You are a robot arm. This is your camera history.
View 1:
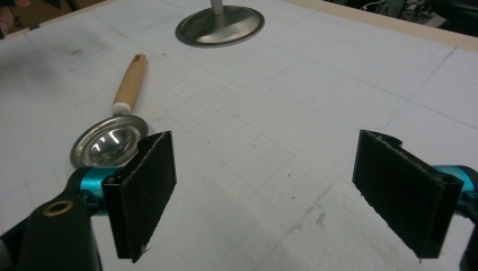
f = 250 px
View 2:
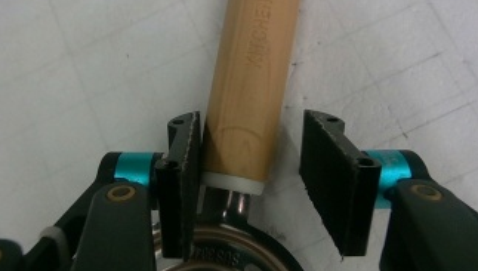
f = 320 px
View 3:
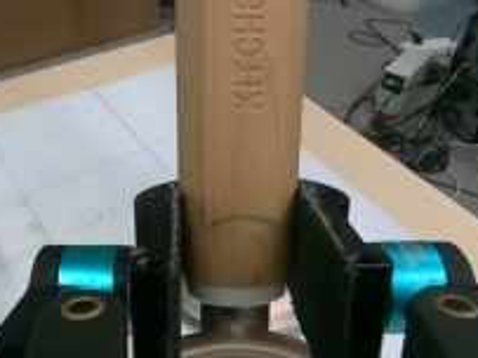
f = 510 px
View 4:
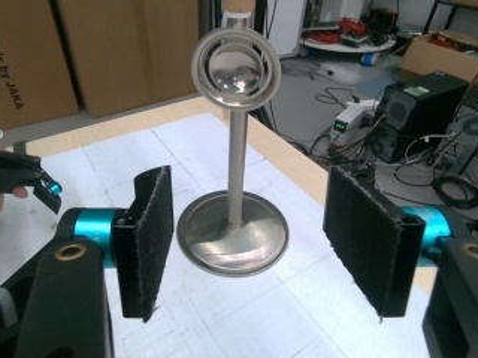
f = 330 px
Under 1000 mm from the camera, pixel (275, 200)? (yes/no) Yes.
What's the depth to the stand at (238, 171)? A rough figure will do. 363 mm.
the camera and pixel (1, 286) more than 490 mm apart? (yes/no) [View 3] No.
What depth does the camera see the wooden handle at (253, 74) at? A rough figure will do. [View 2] 93 mm.
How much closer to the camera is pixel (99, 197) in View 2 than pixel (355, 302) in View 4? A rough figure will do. 303 mm.
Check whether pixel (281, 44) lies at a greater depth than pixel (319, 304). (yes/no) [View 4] Yes.
